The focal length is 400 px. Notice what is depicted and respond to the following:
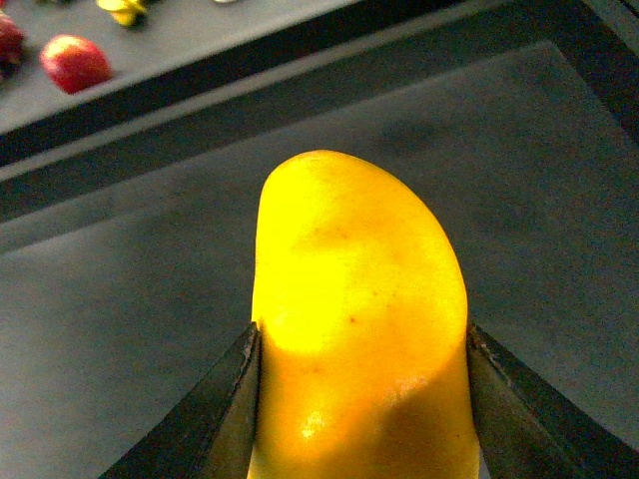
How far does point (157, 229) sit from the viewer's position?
0.499 metres

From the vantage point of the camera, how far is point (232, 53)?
0.527 metres

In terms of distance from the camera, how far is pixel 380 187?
10.6 centimetres

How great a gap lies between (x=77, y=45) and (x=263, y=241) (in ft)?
2.431

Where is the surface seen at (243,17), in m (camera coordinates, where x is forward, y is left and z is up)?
(0.675, 0.131, 0.388)

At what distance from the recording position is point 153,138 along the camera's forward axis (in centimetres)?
50.5

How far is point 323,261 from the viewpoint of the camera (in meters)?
0.092

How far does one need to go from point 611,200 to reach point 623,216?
0.061ft

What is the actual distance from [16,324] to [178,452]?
0.564 m

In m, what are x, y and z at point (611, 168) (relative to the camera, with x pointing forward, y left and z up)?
(0.377, -0.279, 0.073)

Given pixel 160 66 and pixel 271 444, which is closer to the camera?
pixel 271 444

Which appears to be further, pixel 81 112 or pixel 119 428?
pixel 81 112

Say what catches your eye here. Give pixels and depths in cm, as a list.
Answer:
- yellow mango (360,299): 8.7 cm
- red fruit (74,62): 64.5 cm

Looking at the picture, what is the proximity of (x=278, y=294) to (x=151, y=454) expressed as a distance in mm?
42

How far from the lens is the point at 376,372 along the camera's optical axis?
83 millimetres

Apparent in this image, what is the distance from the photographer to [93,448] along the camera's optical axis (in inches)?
15.39

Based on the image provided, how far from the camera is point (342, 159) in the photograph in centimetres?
11.6

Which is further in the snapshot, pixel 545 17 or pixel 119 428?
pixel 545 17
